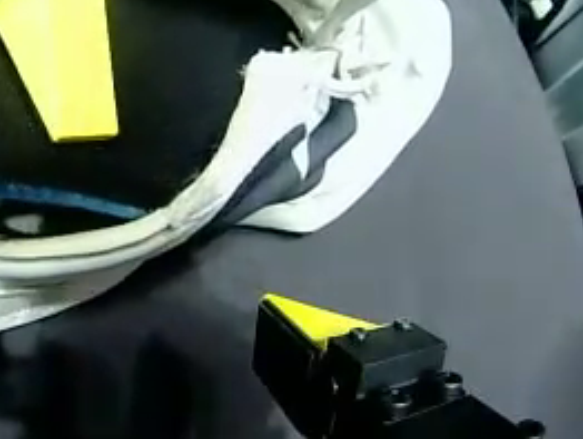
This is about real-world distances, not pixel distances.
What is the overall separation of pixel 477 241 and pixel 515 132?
0.10 meters

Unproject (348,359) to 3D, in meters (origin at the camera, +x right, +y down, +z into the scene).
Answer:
(0.011, 0.024, 0.080)

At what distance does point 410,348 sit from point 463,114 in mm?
246

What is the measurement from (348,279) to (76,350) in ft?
0.42

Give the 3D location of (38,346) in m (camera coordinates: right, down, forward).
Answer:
(-0.095, 0.054, 0.164)

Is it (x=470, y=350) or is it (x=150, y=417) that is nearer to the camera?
(x=150, y=417)

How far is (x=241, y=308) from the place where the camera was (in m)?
0.20

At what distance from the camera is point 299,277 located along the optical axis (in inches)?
8.59

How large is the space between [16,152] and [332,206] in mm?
159

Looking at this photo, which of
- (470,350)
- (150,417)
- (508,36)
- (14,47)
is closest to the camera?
(14,47)

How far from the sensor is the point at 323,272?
22.4 cm

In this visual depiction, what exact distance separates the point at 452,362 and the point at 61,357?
20.2 centimetres

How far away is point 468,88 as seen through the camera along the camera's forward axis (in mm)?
301

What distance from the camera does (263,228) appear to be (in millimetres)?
215

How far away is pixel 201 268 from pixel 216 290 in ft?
0.04

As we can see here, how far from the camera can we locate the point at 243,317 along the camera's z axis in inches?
8.00

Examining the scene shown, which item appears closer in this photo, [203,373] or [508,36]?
[203,373]

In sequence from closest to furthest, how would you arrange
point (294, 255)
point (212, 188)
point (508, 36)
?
point (212, 188), point (294, 255), point (508, 36)

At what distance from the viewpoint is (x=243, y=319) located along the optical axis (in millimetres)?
203

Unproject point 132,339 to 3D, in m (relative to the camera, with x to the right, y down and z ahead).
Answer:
(-0.061, 0.050, 0.181)

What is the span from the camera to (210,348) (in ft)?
0.64

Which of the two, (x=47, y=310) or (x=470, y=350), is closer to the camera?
(x=47, y=310)

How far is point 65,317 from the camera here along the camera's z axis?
0.17m
